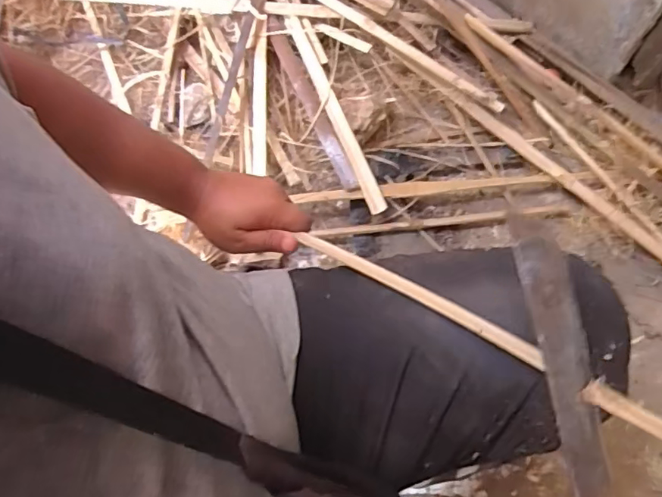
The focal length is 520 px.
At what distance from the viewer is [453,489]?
0.735 m

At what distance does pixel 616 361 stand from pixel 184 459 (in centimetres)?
32.8

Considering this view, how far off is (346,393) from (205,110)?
69.7 centimetres

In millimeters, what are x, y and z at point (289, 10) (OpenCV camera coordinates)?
(-74, -435, 953)

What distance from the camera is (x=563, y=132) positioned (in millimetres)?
872

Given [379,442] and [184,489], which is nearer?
[184,489]

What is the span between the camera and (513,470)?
0.735 meters

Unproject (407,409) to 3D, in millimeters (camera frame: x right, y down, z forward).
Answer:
(59, 125, 405)

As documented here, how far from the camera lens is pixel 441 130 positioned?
92.2cm

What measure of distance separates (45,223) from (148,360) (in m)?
0.082

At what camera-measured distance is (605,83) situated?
89.0cm

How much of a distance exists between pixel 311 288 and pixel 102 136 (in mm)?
229

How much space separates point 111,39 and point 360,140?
0.530 metres

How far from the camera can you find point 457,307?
0.424 meters

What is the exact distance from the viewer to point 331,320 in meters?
0.442

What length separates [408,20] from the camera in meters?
0.923

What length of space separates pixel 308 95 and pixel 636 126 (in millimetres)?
573

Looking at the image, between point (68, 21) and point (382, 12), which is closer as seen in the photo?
point (382, 12)

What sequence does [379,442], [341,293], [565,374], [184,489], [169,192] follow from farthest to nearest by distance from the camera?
1. [169,192]
2. [341,293]
3. [379,442]
4. [565,374]
5. [184,489]

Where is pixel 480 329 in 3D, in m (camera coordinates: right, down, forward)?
(0.117, 0.063, 0.402)

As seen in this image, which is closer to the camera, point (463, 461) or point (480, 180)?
point (463, 461)

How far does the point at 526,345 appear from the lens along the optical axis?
15.39 inches

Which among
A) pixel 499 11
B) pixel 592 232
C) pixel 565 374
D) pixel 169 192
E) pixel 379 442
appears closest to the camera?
pixel 565 374
